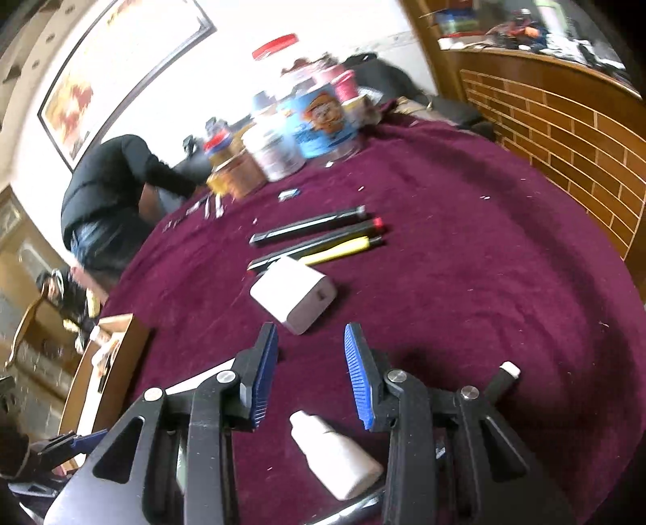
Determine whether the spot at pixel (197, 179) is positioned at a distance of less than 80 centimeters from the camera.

no

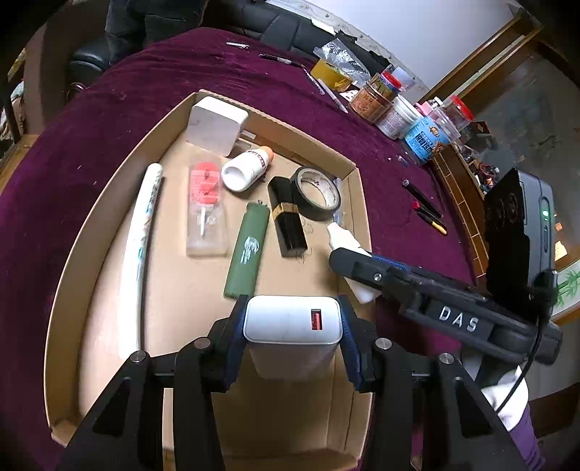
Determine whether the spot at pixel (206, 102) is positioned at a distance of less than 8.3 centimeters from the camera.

no

